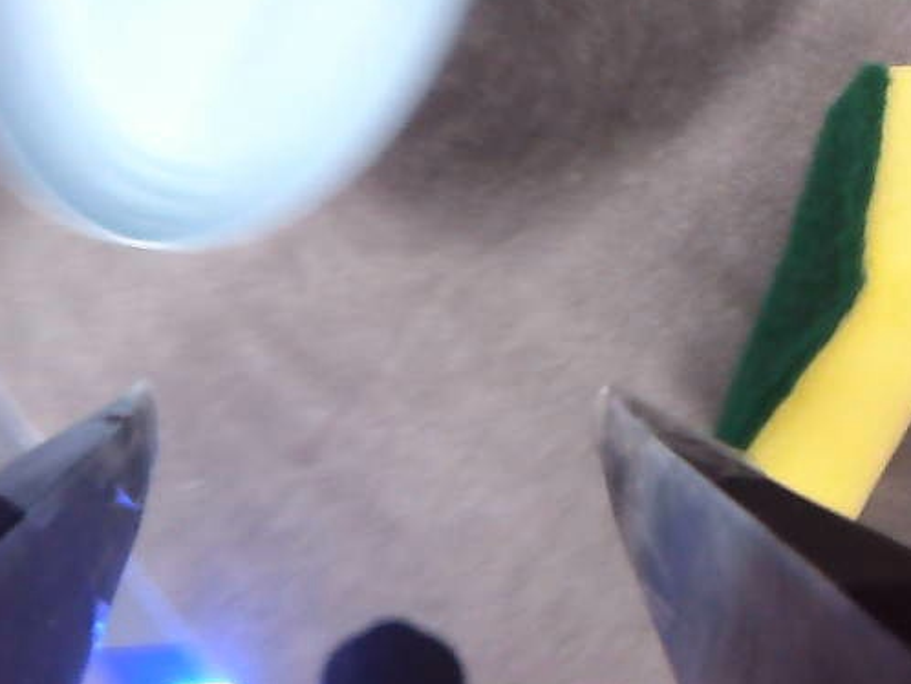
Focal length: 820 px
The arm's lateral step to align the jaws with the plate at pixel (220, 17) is 2 inches to the left.
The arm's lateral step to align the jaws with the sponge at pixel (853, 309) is 4 inches to the right.
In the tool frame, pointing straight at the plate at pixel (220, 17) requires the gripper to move up.
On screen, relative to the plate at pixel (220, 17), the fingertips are lower.
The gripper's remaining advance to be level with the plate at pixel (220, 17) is 5 inches.
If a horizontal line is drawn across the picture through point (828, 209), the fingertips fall below it.
